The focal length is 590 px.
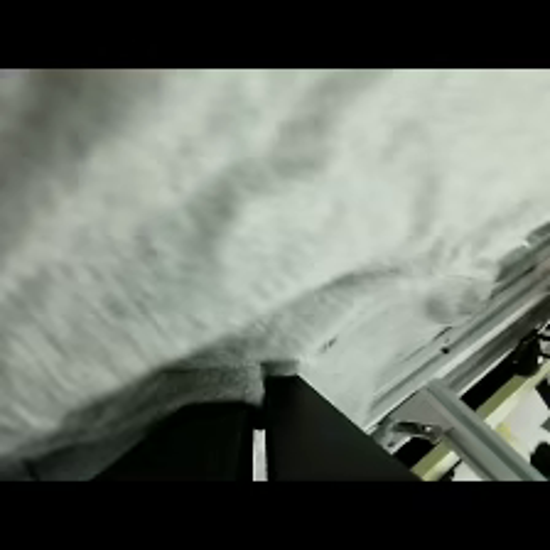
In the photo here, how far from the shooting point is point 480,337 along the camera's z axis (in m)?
0.42

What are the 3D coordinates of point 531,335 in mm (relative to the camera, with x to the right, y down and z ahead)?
(288, 53, 615)

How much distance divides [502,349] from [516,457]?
0.25 meters

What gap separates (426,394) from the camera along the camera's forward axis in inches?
14.72

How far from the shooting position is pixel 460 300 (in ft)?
0.97

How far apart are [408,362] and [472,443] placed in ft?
0.20

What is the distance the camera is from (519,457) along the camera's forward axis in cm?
35.2

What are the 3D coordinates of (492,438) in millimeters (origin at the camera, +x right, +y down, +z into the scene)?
(143, 94, 358)

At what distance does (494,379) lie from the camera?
69.2 cm

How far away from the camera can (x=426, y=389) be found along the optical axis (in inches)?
14.83

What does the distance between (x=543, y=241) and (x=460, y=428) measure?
0.571 feet

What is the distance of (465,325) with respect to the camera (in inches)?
16.47

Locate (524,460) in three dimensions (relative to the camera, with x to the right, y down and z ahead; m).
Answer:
(0.160, 0.105, 0.351)

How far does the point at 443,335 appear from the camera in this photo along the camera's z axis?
1.340 feet

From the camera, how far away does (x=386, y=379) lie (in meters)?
0.37
